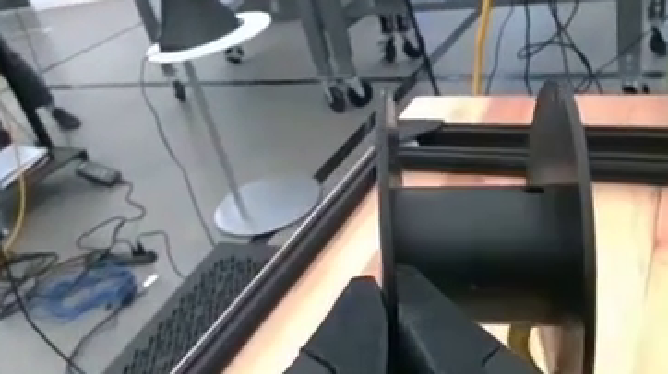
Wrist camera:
**Question:** Please compute the straight-line distance between the surface at (667, 288) and the surface at (609, 299). Reply in plain English.
**Answer:** As the crow flies, the surface at (667, 288) to the surface at (609, 299) is 0.04 m.

**Question:** Depth estimate for the surface at (609, 299), please. Reply in plain English.
**Answer:** The camera sees the surface at (609, 299) at a depth of 0.42 m.

**Question:** The surface at (122, 15) — depth? Reply in plain English.
**Answer:** The picture puts the surface at (122, 15) at a depth of 5.06 m.

**Question:** Estimate the distance between the camera and the surface at (667, 288). Reply in plain English.
**Answer:** The surface at (667, 288) sits 0.41 m from the camera.

**Question:** Estimate the camera's range to the surface at (115, 85). Reply in plain English.
**Answer:** Along the camera's viewing axis, the surface at (115, 85) is 3.95 m out.

